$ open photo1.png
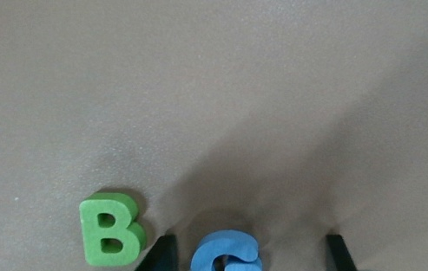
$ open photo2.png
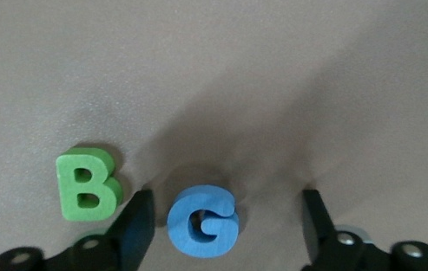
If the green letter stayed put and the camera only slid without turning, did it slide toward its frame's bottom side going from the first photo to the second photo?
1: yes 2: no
1

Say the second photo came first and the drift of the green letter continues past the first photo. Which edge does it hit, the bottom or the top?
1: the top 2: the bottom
2

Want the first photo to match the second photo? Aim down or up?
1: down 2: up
1

